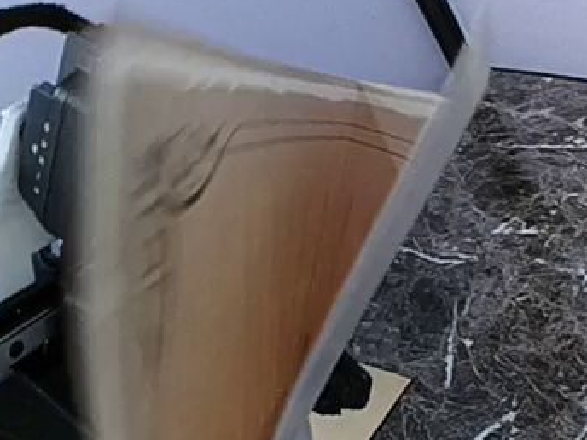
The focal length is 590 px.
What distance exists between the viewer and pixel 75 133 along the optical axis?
0.135m

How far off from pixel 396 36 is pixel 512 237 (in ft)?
1.343

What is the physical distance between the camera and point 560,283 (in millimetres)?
418

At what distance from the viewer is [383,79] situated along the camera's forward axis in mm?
797

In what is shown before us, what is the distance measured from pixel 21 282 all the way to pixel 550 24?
663 mm

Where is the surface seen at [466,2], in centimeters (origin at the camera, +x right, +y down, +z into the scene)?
(23.7, -29.8, 74.2)

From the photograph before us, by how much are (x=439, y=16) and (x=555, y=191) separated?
0.392 metres

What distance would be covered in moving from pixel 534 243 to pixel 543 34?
331 millimetres

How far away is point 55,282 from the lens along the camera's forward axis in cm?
17.4

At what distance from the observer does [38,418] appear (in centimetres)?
13.1

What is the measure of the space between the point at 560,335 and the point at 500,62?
50.3 centimetres

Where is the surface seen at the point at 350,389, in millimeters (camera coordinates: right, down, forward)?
(20, 58, 194)

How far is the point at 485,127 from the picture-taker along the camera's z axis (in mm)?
649

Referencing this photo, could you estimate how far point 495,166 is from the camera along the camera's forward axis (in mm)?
579

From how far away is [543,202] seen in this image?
49.9cm

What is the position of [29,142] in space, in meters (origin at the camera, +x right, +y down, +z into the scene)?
(-0.071, -0.022, 0.147)

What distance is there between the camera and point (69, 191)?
14.4cm

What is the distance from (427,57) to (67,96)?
76.0 centimetres
